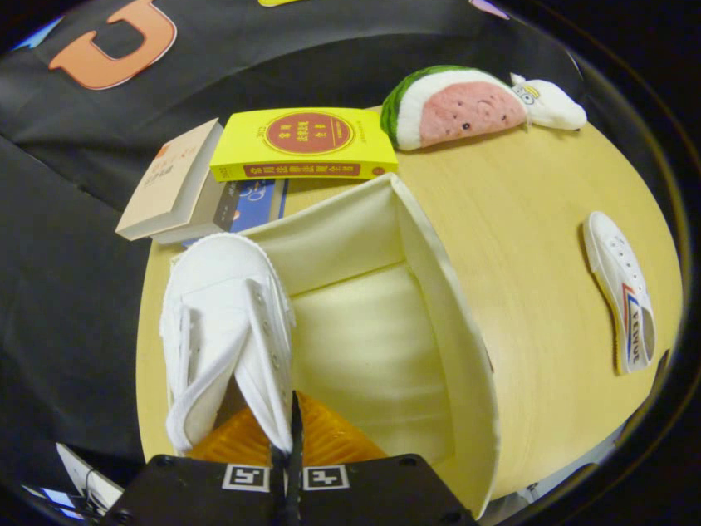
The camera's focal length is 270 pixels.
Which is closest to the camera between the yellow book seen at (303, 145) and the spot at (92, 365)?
yellow book seen at (303, 145)

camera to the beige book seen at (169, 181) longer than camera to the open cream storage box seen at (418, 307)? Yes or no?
Yes.

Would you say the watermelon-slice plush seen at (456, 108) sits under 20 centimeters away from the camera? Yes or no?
No.

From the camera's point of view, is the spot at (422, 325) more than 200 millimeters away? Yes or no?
Yes.

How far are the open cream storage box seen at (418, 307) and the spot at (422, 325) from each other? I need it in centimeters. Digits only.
2.3

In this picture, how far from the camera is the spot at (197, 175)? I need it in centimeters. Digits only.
34.5

